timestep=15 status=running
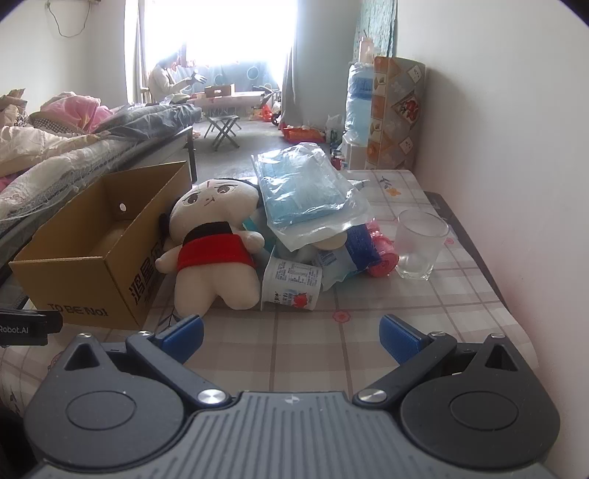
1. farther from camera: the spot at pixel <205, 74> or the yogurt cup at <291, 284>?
the spot at pixel <205, 74>
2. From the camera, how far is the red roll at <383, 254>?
0.34 meters
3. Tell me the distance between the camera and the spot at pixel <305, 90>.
2.35 meters
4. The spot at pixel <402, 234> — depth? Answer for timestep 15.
0.34 meters
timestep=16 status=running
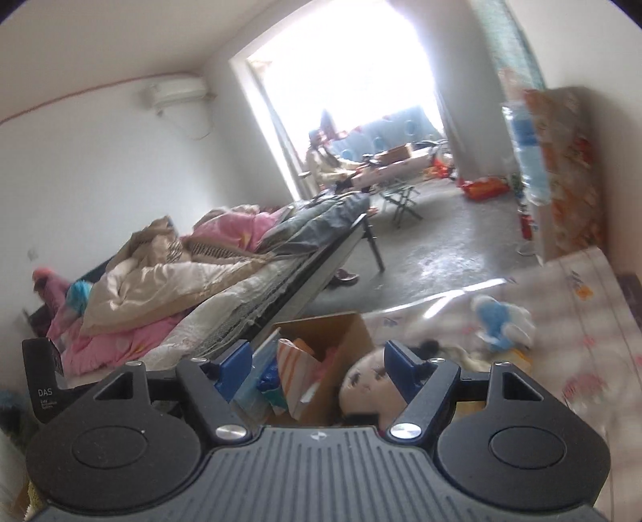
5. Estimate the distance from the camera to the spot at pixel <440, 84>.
2.04 meters
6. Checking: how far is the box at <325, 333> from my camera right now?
0.58 meters
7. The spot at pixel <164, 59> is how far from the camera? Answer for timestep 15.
2.71 meters
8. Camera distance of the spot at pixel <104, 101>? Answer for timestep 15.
2.30 meters
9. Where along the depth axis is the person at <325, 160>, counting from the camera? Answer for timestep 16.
2.87 meters
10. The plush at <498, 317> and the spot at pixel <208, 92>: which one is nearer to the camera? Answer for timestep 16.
the plush at <498, 317>
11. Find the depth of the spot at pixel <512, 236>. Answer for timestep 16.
1.45 meters
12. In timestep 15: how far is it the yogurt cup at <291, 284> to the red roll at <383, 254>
0.13 meters
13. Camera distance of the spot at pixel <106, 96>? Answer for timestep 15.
2.27 meters
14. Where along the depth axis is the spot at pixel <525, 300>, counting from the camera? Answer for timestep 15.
0.41 meters
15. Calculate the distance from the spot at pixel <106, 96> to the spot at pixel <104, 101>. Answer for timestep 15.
0.06 meters
